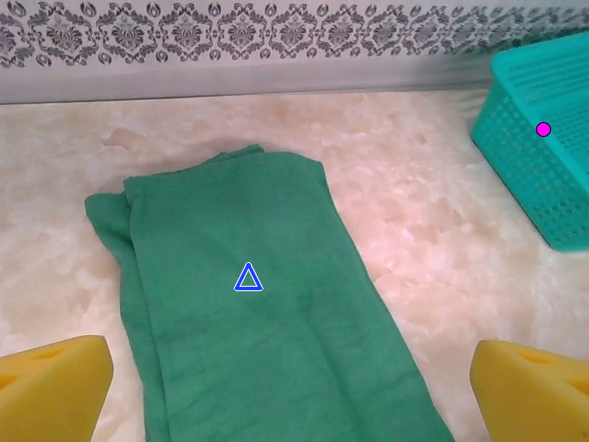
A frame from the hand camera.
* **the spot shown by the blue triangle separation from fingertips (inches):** 10
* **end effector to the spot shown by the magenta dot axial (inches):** 12
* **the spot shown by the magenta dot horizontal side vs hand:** right
